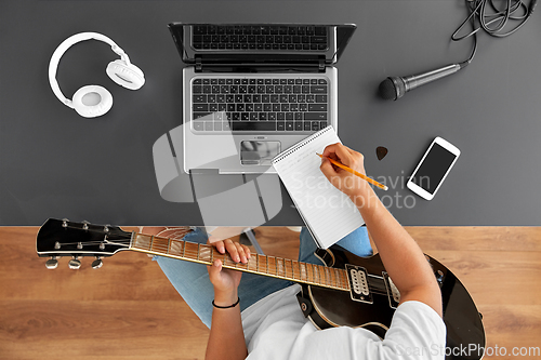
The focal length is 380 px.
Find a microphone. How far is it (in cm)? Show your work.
Position in the image: (414, 81)
Edge pixels: (379, 92), (467, 63)
Size in the image = sqrt((467 - 379)^2 + (92 - 63)^2) = 93 px
Actual size: about 20.1 cm
Depth = focal length * actual size / size in the image = 380 * 20.1 / 93 = 82.1 cm
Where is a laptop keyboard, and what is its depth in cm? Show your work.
Position in the image: (260, 104)
Edge pixels: (192, 104), (328, 104)
Size in the image = 328 - 192 = 136 px
Actual size: about 29.3 cm
Depth = focal length * actual size / size in the image = 380 * 29.3 / 136 = 81.9 cm
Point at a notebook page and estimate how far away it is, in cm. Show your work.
Position in the image: (317, 189)
Edge pixels: (298, 143), (338, 240)
Size in the image = sqrt((338 - 298)^2 + (240 - 143)^2) = 105 px
Actual size: about 22.4 cm
Depth = focal length * actual size / size in the image = 380 * 22.4 / 105 = 81.1 cm
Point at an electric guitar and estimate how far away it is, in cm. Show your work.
Position in the image: (319, 283)
Edge pixels: (40, 228), (482, 322)
Size in the image = sqrt((482 - 40)^2 + (322 - 228)^2) = 452 px
Actual size: about 95.9 cm
Depth = focal length * actual size / size in the image = 380 * 95.9 / 452 = 80.6 cm
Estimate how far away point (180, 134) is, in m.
0.834
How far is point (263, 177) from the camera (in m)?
0.834
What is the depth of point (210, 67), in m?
0.824
